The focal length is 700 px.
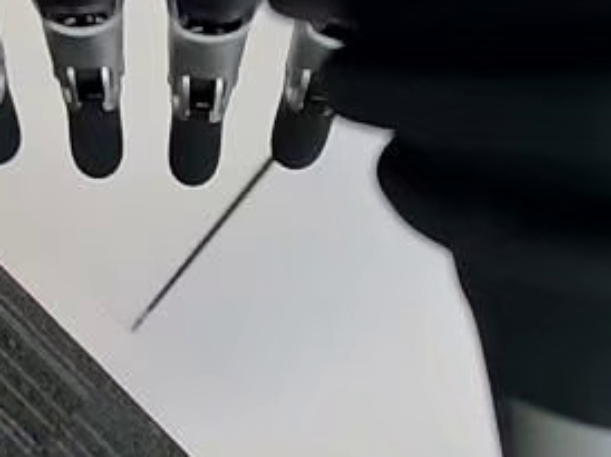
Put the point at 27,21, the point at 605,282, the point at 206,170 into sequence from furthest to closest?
the point at 27,21
the point at 206,170
the point at 605,282

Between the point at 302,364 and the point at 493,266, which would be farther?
the point at 302,364

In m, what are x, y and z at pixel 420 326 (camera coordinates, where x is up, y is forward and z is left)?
(-0.046, 0.328, -0.052)

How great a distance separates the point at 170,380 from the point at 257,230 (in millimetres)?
221

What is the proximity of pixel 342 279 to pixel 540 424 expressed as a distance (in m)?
0.28

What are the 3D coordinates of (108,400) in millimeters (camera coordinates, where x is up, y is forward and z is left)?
(-152, 588, 173)

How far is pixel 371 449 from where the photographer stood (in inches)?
16.18

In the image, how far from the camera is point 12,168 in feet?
1.57

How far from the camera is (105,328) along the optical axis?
0.54m

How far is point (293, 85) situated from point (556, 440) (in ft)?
0.34

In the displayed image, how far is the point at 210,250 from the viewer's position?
390 millimetres

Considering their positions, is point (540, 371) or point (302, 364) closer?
point (540, 371)

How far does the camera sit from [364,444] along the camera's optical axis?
0.41m

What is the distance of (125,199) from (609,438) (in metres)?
0.38

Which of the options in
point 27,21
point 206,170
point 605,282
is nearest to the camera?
point 605,282

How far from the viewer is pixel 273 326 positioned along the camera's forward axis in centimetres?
39.8

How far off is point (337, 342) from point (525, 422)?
1.026ft

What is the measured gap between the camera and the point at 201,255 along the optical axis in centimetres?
40.0

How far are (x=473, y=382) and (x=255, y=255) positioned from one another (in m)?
0.12

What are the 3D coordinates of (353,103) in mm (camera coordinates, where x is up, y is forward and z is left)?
(11, 64, -4)

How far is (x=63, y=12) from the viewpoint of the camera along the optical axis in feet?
0.42

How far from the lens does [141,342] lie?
0.52m
